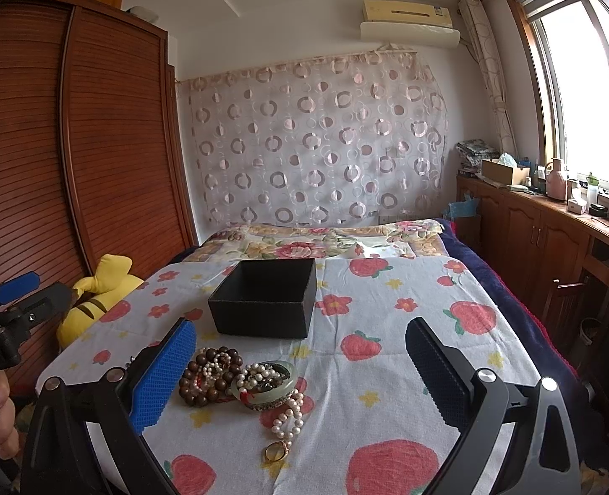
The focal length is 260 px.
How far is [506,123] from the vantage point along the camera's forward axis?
1.399 m

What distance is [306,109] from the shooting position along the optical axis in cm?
194.3

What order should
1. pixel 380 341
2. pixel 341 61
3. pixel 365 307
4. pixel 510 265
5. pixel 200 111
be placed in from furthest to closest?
pixel 200 111 > pixel 341 61 > pixel 510 265 > pixel 365 307 > pixel 380 341

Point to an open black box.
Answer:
(265,299)

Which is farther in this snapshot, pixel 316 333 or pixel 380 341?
pixel 316 333

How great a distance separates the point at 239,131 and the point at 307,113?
2.012 feet

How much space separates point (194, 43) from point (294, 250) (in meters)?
2.314

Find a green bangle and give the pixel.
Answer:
(265,385)

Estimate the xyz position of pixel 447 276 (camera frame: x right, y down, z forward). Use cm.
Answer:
(25.3, 5.1, 40.7)

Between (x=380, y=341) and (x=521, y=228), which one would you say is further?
(x=521, y=228)

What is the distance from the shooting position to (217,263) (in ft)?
1.862

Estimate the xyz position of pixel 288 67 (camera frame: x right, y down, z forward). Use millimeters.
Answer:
(-131, -1537, 1816)

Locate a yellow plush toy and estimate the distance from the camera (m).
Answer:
(96, 297), 0.605 m

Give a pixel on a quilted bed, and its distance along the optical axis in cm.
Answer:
(323, 242), 137.2 cm

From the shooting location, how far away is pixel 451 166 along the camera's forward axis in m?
1.934

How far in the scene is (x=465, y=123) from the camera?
1.771m

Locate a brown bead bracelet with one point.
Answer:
(203, 379)

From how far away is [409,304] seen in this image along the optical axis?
13.80 inches

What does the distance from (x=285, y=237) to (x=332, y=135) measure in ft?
3.502

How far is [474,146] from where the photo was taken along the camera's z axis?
173.9 cm

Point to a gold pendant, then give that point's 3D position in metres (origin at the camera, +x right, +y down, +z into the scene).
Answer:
[285,448], at (-0.016, 0.170, 0.170)

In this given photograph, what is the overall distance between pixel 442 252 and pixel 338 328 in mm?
958

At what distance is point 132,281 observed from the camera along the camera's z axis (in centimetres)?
71.8
